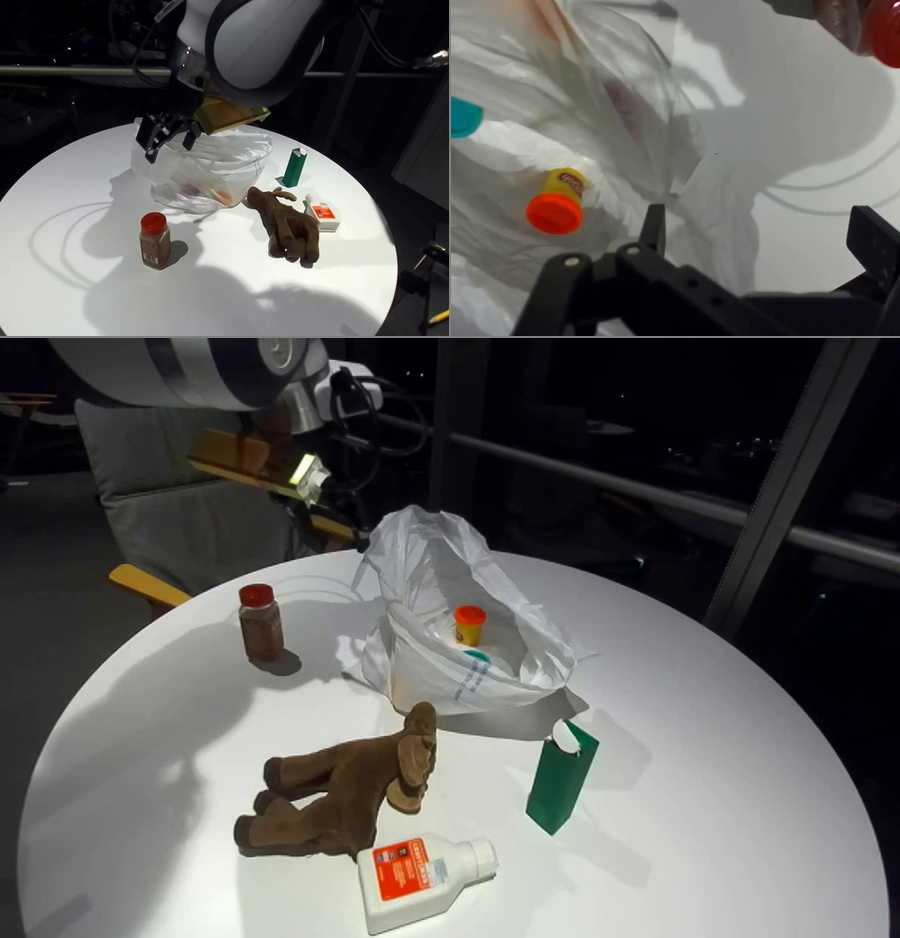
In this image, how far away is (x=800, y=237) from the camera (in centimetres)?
45.4

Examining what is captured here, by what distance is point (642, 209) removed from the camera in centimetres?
38.5

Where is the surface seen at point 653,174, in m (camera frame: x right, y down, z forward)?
(-0.022, 0.007, 0.347)

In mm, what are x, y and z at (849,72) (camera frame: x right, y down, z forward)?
(158, -87, 304)

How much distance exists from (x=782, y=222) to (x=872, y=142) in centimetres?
14.5

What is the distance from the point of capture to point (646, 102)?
0.997 feet

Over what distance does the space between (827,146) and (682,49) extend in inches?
7.37

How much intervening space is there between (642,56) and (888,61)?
0.586 ft

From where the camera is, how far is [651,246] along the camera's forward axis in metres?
0.12

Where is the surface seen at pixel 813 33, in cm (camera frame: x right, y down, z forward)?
(11.5, -11.3, 28.1)

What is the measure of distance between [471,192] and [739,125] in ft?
0.96

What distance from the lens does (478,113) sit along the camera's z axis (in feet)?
0.88

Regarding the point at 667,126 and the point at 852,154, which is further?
the point at 852,154

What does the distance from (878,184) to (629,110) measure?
0.30 metres

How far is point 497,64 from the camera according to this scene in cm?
19.2

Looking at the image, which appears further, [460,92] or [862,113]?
[862,113]

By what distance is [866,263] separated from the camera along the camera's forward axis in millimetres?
140

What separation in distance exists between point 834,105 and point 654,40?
0.594 ft

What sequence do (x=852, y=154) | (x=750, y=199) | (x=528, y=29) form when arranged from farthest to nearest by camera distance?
1. (x=750, y=199)
2. (x=852, y=154)
3. (x=528, y=29)

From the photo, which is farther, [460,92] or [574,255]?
[460,92]

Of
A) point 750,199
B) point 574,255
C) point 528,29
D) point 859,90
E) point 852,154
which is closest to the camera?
point 574,255

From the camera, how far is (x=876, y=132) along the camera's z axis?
0.35 m

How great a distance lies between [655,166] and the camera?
342mm
